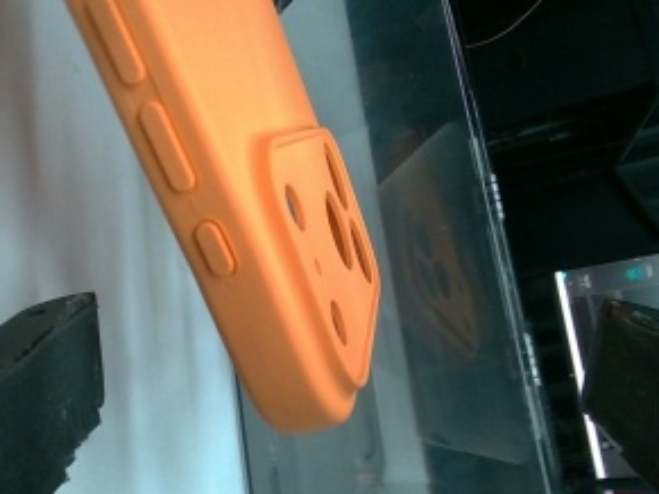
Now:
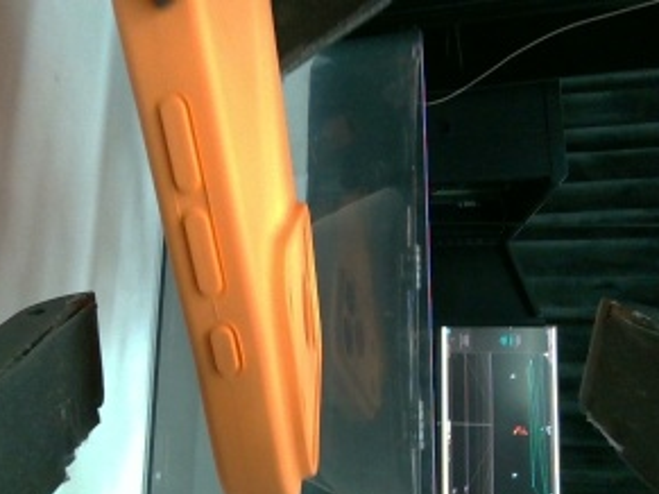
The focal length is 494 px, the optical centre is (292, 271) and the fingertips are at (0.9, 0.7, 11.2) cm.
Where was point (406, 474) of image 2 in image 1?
[523, 416]
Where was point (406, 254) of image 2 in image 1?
[481, 186]
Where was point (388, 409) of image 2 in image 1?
[489, 347]
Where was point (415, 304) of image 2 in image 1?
[500, 236]
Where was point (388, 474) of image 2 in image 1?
[503, 418]
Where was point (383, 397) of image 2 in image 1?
[482, 336]
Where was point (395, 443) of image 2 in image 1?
[503, 383]
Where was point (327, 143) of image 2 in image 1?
[378, 91]
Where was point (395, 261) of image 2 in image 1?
[469, 196]
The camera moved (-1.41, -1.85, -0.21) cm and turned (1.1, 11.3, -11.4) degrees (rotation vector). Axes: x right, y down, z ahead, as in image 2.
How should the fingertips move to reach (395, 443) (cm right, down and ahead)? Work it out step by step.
In image 1: (503, 383)
Lens distortion: small
With the camera's turn undone = (503, 383) rotated by (-1.1, -11.3, 11.4) degrees = (372, 415)
Parallax in y = 415 - 443 = -28 px
Pixels from centre = 415 - 271 = 144 px
Depth = (focal length * move down - pixels from centre * move ahead) / parallax = (494 * (-1.85) - 144 * (-0.21)) / (-28) = (-913.9 - (-30.24)) / (-28) = -883.66 / (-28) = 31.6 cm
Right of the camera = (x - centre x) * depth / focal length = (395 - 292) * 31.6 / 494 = 6.6 cm
Down from the camera = (y - centre y) * depth / focal length = (443 - 271) * 31.6 / 494 = 11.0 cm
Offset = (right, down, depth) - fingertips = (6.6, 11.0, 31.6) - (0.9, 0.7, 11.2) = (5.7, 10.3, 20.4) cm
Is that point where the fingertips would close? no
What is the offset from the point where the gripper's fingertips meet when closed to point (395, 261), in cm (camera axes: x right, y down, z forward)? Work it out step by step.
In image 1: (469, 196)
Lens distortion: small
With the camera's turn undone = (469, 196) rotated by (-1.1, -11.3, 11.4) degrees = (375, 234)
Parallax in y = 234 - 261 = -27 px
Pixels from centre = 234 - 271 = -37 px
Depth = (focal length * move down - pixels from centre * move ahead) / parallax = (494 * (-1.85) - (-37) * (-0.21)) / (-27) = (-913.9 - 7.77) / (-27) = -921.67 / (-27) = 34.1 cm
Right of the camera = (x - centre x) * depth / focal length = (395 - 292) * 34.1 / 494 = 7.1 cm
Down from the camera = (y - centre y) * depth / focal length = (261 - 271) * 34.1 / 494 = -0.7 cm
Offset = (right, down, depth) - fingertips = (7.1, -0.7, 34.1) - (0.9, 0.7, 11.2) = (6.2, -1.4, 22.9) cm
Is that point where the fingertips would close? no
